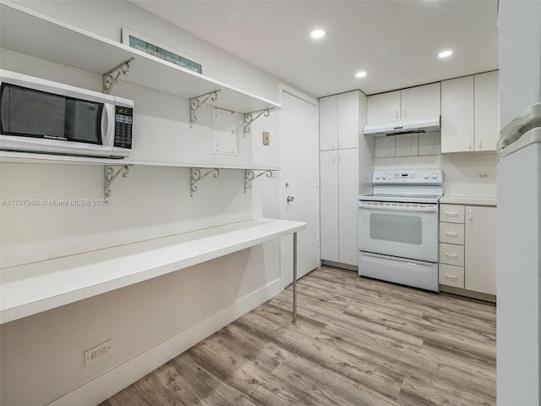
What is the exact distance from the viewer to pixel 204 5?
1.67 metres

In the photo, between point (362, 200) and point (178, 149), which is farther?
point (362, 200)

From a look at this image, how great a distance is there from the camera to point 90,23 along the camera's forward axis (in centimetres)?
145

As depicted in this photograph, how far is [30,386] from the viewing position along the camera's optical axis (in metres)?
1.26

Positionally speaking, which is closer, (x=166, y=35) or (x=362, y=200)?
(x=166, y=35)

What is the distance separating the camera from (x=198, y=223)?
204 cm

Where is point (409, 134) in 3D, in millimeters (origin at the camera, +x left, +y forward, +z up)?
(-1792, 3469, 888)

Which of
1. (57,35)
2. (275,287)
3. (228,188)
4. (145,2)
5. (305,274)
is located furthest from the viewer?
(305,274)

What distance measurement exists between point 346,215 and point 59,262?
300 cm

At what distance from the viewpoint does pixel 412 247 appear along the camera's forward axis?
299cm

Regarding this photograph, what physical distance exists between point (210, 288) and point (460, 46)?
289cm

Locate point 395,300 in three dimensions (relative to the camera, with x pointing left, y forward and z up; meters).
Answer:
(-1.26, 2.73, -0.99)

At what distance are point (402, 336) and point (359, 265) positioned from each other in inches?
50.3

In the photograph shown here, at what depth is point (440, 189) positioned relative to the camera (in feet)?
10.7

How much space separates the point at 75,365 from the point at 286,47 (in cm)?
256

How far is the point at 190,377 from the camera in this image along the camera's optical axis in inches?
66.0

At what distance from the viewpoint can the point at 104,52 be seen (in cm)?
126

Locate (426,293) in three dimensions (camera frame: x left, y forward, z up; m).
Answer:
(-1.68, 2.90, -0.97)

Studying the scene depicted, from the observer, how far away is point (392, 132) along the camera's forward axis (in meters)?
3.33

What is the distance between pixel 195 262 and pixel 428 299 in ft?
8.33

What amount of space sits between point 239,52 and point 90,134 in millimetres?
1585

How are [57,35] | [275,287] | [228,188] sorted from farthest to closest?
[275,287] > [228,188] > [57,35]

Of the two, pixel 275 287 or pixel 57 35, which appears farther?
pixel 275 287
